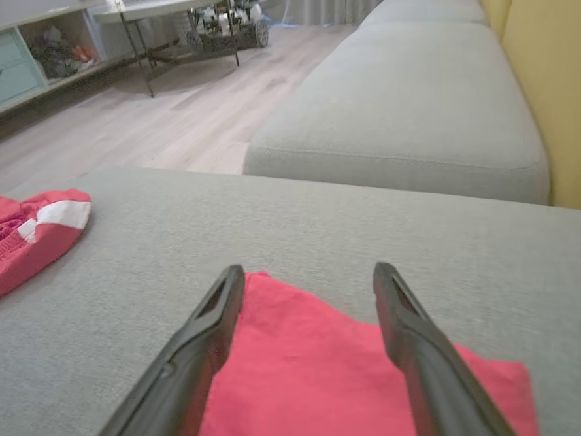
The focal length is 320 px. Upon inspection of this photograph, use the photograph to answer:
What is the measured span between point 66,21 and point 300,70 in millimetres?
1566

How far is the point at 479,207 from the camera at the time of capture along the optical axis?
358 millimetres

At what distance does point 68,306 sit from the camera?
0.31 m

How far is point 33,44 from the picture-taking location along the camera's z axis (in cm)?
212.2

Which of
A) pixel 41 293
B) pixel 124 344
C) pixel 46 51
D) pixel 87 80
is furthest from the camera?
pixel 87 80

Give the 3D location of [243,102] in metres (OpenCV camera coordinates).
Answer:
(-0.257, -0.628, 1.841)

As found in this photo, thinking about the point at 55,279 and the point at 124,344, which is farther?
the point at 55,279

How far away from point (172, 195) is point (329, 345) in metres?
0.34

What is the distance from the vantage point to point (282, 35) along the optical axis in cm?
317.2

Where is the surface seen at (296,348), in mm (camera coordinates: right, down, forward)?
(4, 83, 201)

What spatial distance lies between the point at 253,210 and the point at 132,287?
0.16 metres

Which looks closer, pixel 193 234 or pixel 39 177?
pixel 193 234

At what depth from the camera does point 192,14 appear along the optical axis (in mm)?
2765

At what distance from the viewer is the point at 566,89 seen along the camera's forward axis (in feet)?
1.77

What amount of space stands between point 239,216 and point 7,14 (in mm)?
2632

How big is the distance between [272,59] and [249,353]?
2665 millimetres

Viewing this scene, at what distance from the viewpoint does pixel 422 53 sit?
2.864 feet

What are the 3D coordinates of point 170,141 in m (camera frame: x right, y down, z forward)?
(-0.551, -0.350, 1.543)

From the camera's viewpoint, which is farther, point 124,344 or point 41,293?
point 41,293

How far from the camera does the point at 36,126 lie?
6.396ft

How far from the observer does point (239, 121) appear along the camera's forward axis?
164.8 centimetres

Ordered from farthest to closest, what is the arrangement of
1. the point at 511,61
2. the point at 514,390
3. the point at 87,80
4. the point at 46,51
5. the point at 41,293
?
1. the point at 87,80
2. the point at 46,51
3. the point at 511,61
4. the point at 41,293
5. the point at 514,390

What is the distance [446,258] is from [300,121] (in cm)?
44.9
